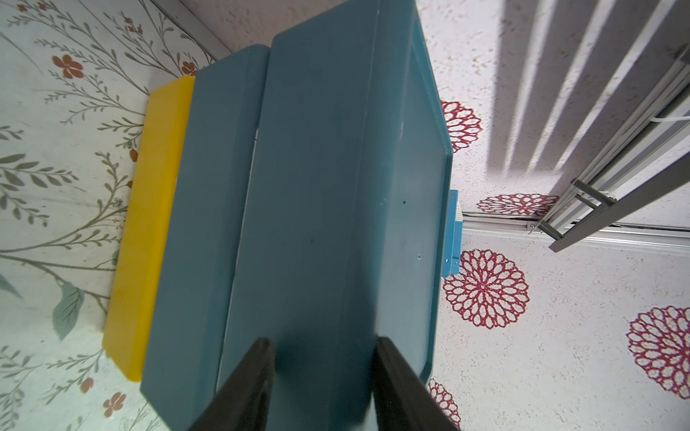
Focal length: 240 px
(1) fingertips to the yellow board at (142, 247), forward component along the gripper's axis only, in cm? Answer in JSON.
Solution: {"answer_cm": 7.6}
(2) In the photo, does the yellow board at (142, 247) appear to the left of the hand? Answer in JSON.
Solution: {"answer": true}
